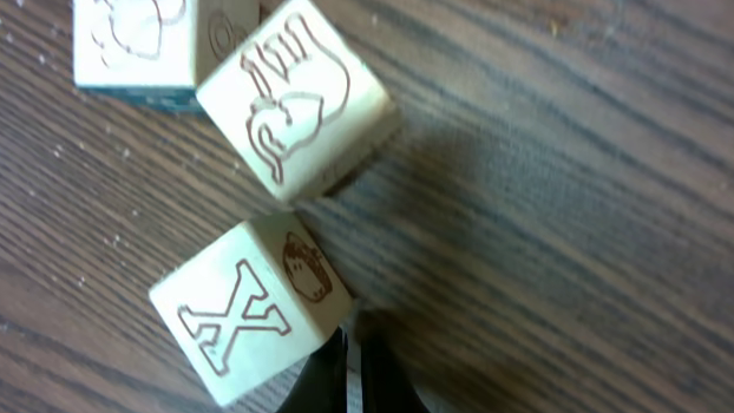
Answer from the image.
depth reading for pixel 256,141:
3 inches.
closer one (pixel 569,221, pixel 59,274):
Pixel 569,221.
range to pixel 203,187:
4 inches.
direct distance pixel 437,271–pixel 200,163:
3 inches.
distance camera to pixel 200,163:
4 inches.
distance from camera to pixel 601,21:
4 inches.
pixel 437,271 observed depth:
4 inches.
range pixel 569,221 to pixel 256,141:
3 inches.
